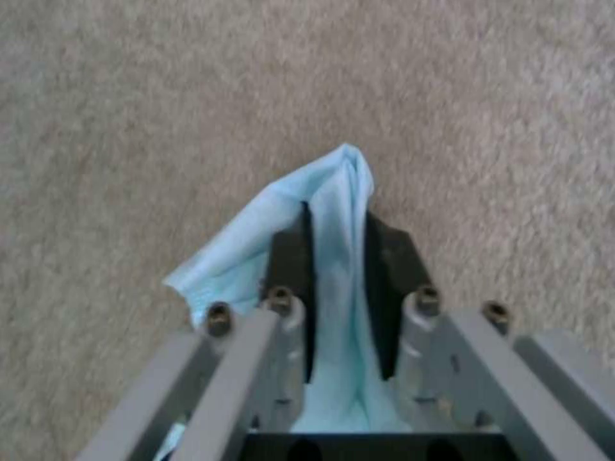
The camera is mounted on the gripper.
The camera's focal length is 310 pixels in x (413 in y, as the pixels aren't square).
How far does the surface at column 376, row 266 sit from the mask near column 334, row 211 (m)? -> 0.029m
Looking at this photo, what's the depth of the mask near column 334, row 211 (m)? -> 0.129m
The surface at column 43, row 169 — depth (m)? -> 0.165m
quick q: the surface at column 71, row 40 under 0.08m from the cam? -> No
